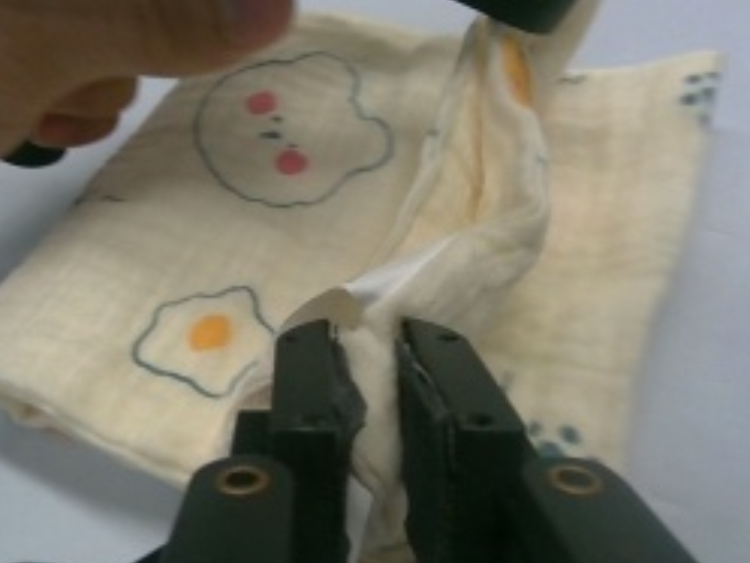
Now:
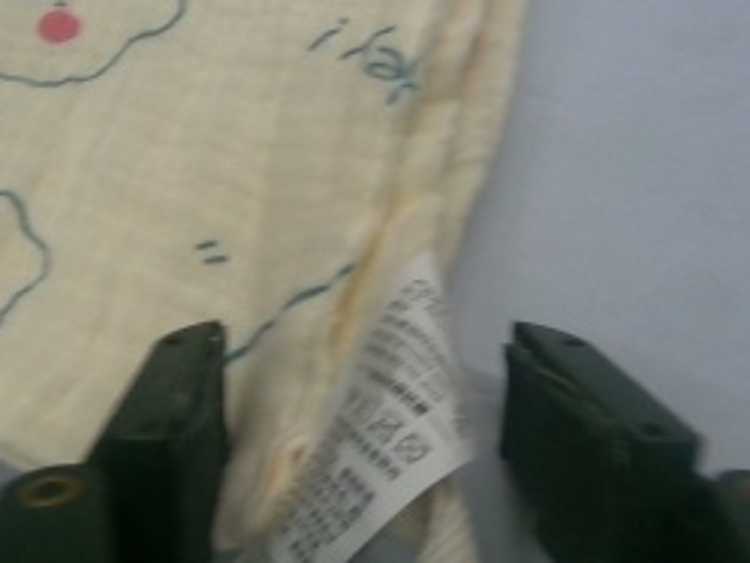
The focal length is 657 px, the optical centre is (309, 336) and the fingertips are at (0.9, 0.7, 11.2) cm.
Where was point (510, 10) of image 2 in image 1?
[688, 145]
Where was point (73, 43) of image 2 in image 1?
[301, 175]
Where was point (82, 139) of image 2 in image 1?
[305, 249]
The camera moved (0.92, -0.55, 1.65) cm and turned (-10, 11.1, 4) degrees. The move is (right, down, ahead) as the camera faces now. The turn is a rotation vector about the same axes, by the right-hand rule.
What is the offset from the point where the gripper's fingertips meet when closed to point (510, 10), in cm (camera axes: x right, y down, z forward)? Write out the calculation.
Same point in image 1: (688, 145)
Lens distortion: small, but the shift is too small to rely on once the turn is undone
Estimated depth ≈ 12.7 cm
Right of the camera = (x - centre x) * depth / focal length = (510 - 309) * 12.7 / 657 = 3.9 cm
Down from the camera = (y - centre y) * depth / focal length = (10 - 336) * 12.7 / 657 = -6.3 cm
Offset = (right, down, depth) - fingertips = (3.9, -6.3, 12.7) - (0.9, 0.7, 11.2) = (3.0, -7.0, 1.5) cm
If I closed now, would that point be between the fingertips? no
